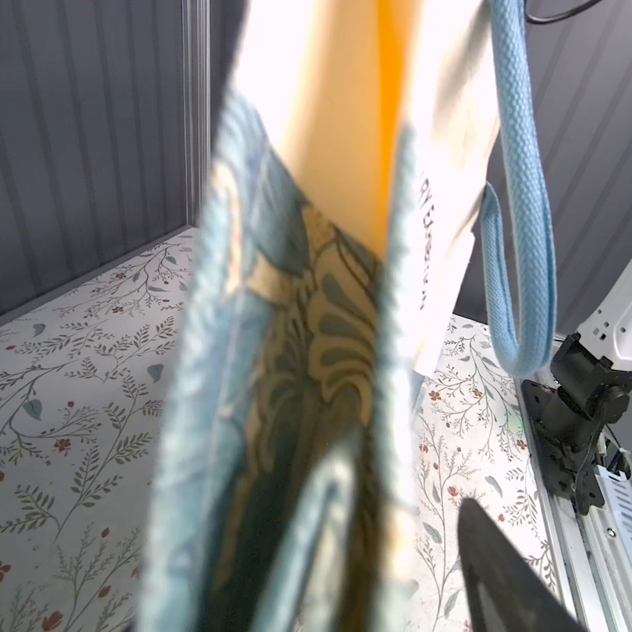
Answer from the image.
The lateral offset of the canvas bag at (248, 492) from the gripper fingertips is 0.8 inches to the left.
